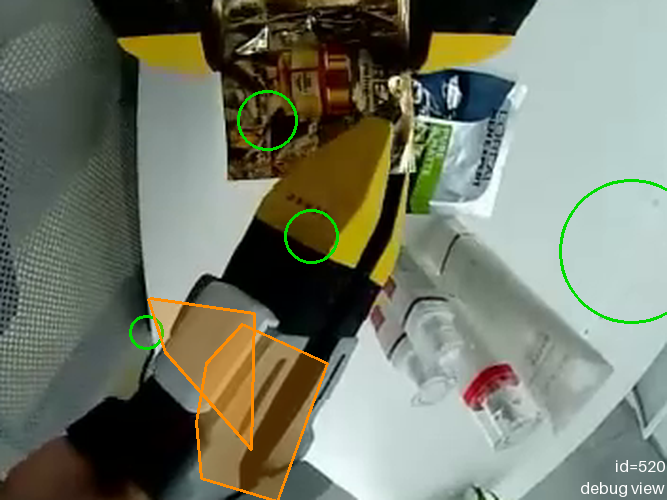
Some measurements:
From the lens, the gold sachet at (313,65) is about 11.9 cm away.
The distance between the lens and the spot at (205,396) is 8.8 cm.
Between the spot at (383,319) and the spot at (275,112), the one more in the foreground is the spot at (275,112).
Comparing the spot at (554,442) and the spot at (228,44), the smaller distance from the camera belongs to the spot at (228,44).
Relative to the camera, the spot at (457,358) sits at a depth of 23.0 cm.
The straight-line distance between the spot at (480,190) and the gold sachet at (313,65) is 23.5 cm.
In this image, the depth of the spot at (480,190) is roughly 31.6 cm.
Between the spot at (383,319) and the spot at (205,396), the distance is 20.7 cm.
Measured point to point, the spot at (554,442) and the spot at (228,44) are 114.0 cm apart.
